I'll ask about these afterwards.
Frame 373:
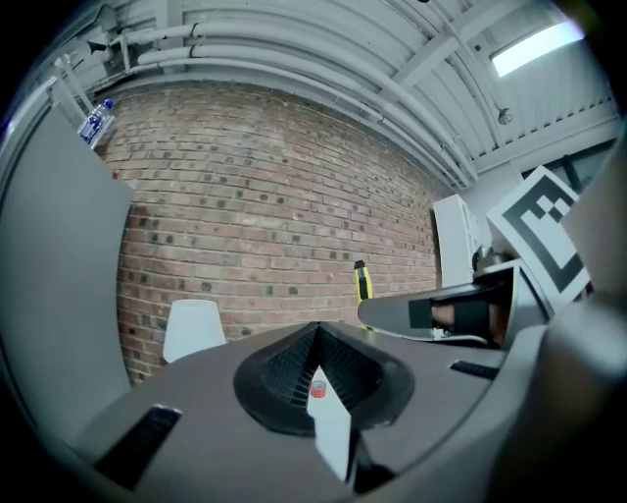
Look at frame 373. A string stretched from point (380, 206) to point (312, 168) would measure 52.1 cm.
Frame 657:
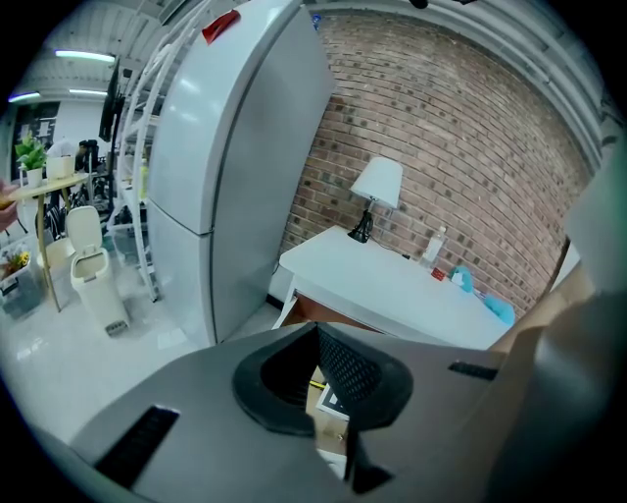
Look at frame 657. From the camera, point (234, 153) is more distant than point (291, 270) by 6.6 cm.
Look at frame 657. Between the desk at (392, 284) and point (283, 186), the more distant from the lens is point (283, 186).
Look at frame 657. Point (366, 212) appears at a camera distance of 64.0 cm.
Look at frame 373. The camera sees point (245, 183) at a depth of 62.3 cm.
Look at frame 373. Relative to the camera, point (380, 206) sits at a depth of 94.6 cm.
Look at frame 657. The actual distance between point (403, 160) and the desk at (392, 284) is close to 65.0 cm.
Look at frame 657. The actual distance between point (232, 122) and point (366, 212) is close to 59.4 cm.
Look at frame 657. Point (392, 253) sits 67.4 cm from the camera.
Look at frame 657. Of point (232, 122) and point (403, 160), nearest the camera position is point (232, 122).
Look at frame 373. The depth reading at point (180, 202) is 49.7 cm.
